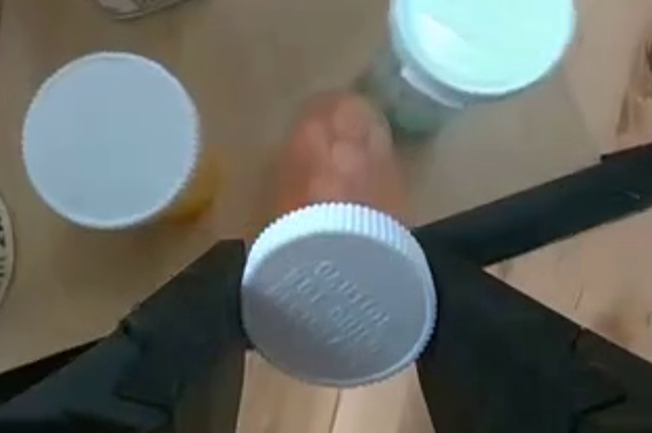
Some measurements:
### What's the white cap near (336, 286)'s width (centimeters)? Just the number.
2.4

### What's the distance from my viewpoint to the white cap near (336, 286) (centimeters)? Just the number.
8.4

